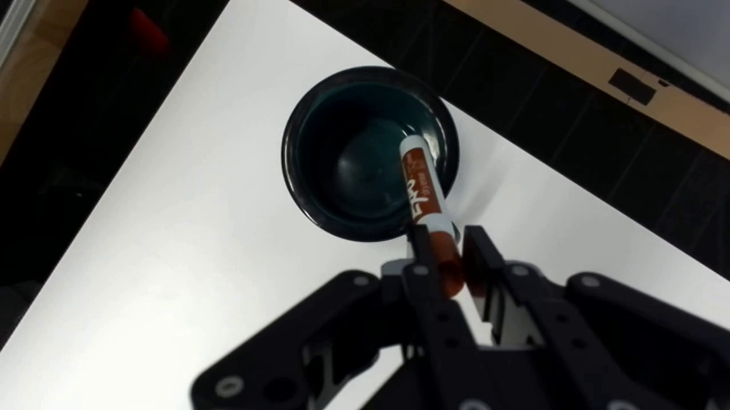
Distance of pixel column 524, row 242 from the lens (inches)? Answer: About 13.3 in
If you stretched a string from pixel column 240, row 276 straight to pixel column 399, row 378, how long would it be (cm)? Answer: About 26.9 cm
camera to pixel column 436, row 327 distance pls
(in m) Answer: About 0.094 m
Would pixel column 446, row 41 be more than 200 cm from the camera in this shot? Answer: No
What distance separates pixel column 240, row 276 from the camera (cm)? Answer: About 33.4 cm
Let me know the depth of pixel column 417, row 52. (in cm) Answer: About 110.5 cm
